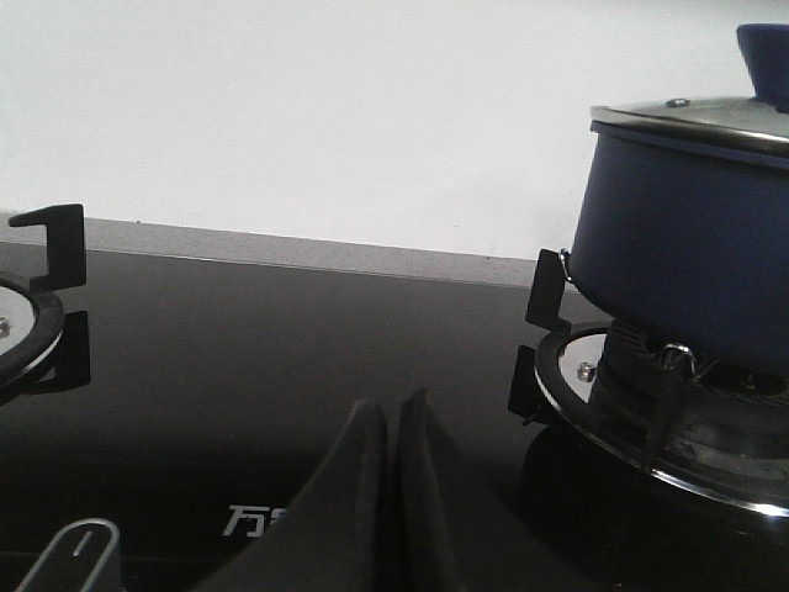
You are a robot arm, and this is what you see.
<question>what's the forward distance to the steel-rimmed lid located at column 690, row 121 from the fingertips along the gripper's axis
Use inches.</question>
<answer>6.0</answer>
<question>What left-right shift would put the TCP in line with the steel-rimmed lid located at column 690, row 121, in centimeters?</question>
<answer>right by 12.1</answer>
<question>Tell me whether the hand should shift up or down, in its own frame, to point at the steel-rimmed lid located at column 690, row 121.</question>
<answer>up</answer>
